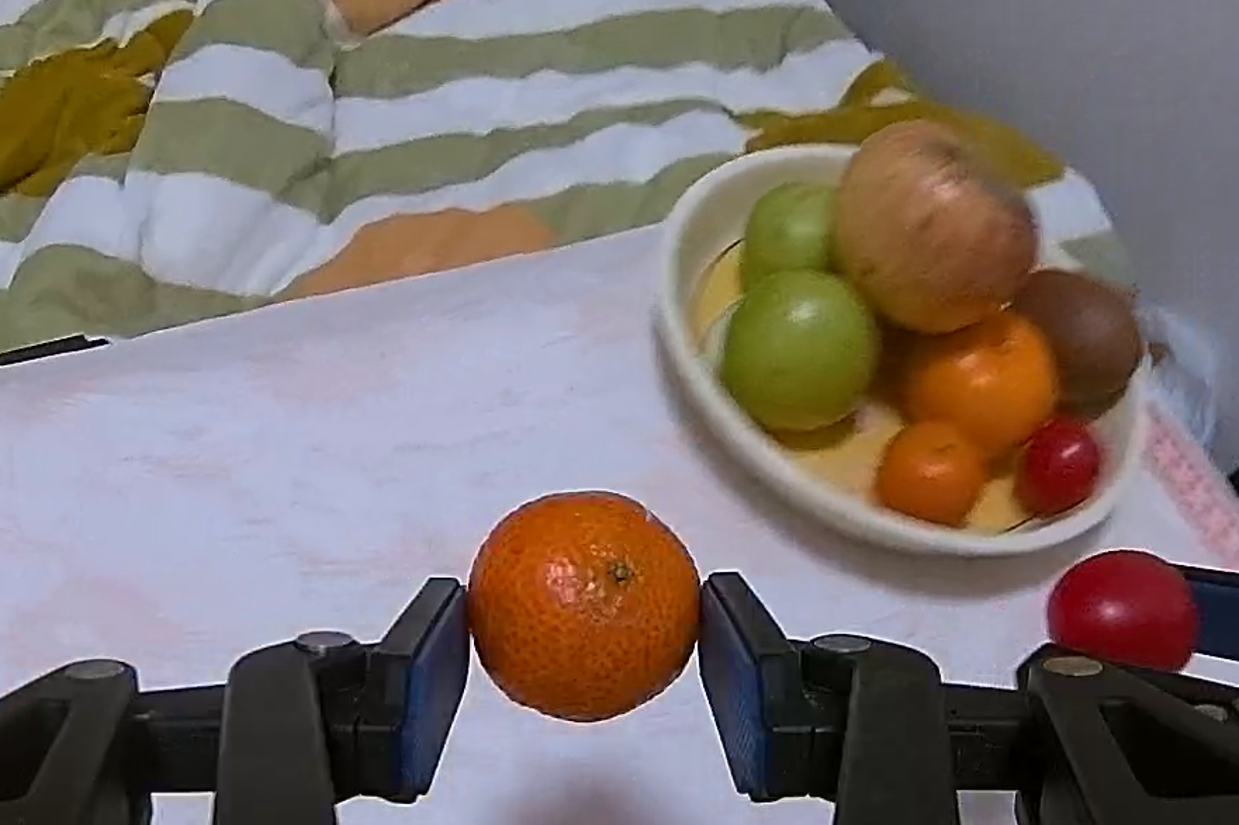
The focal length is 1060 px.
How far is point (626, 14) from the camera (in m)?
0.884
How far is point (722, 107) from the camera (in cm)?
78.1
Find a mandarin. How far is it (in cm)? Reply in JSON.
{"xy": [585, 603], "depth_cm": 13.9}
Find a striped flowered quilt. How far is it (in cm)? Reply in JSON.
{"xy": [142, 48], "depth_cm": 74.5}
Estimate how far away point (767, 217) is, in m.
0.385
